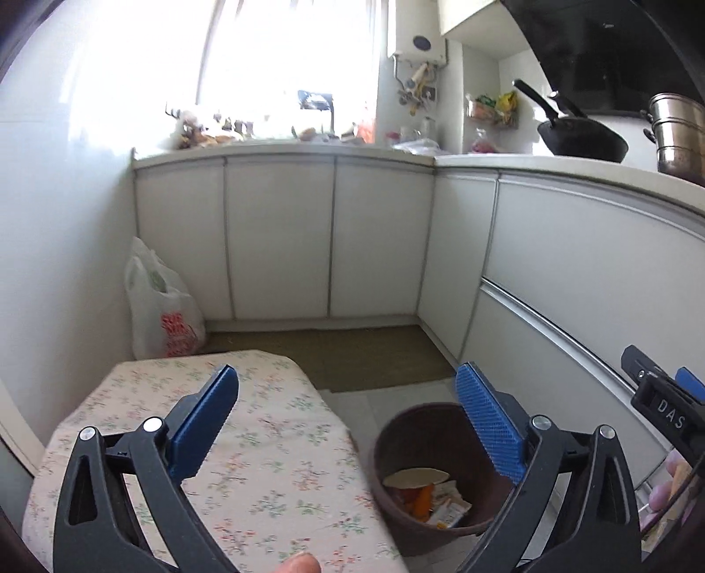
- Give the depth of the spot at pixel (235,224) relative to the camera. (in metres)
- 0.919 m.
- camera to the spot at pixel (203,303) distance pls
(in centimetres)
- 100.7 cm.
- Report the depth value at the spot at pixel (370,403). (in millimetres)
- 809 mm.
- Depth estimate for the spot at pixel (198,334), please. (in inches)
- 36.8 in.
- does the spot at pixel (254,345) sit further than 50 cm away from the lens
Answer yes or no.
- Yes.
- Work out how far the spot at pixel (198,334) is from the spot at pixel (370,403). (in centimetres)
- 69.0 cm.
